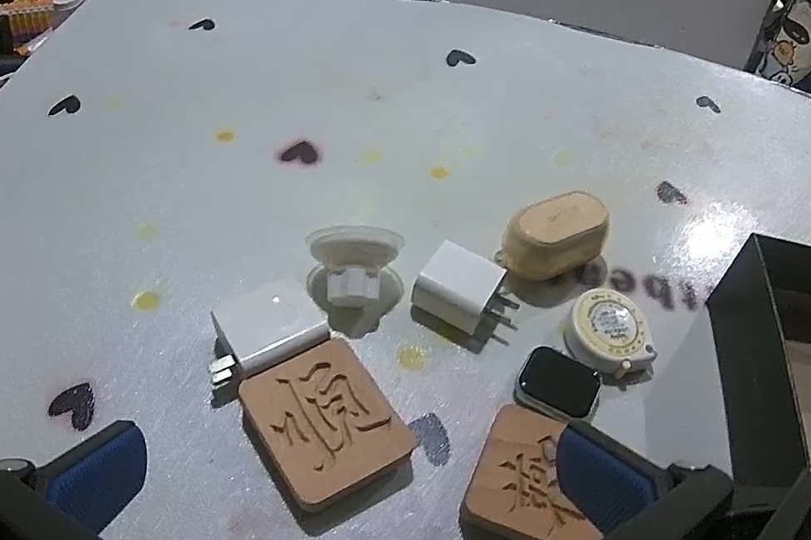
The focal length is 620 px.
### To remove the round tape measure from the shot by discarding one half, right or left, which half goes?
Right

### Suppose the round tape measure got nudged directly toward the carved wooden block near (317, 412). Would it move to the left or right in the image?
Left

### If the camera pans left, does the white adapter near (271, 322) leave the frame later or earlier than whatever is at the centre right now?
Later

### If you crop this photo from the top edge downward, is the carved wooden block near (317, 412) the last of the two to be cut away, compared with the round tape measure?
Yes

